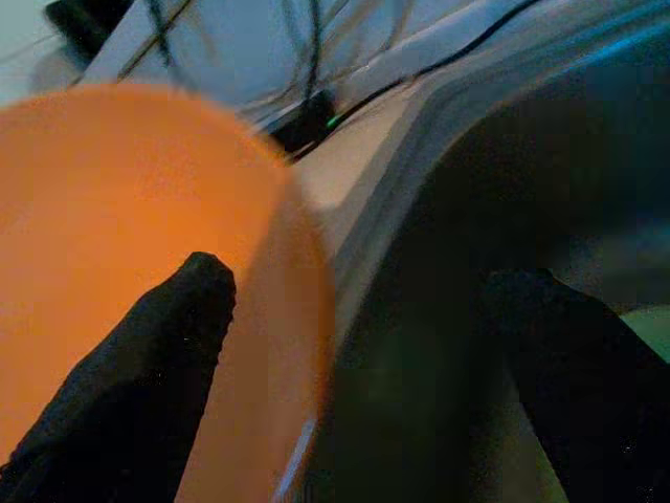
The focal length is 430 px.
What is the depth value of the spot at (x=515, y=89)?
Options: 28.8 centimeters | 50.5 centimeters
28.8 centimeters
What is the distance between the spot at (x=453, y=37) and the spot at (x=444, y=40), measured point to point?
0.9 centimeters
Ranking the spot at (x=453, y=37) and the spot at (x=134, y=321) by distance from the camera, which comes out farther?
Options: the spot at (x=453, y=37) | the spot at (x=134, y=321)
the spot at (x=453, y=37)
What distance separates the spot at (x=134, y=321) from the spot at (x=552, y=457)?
Options: 7.9 centimeters | 4.3 centimeters
7.9 centimeters
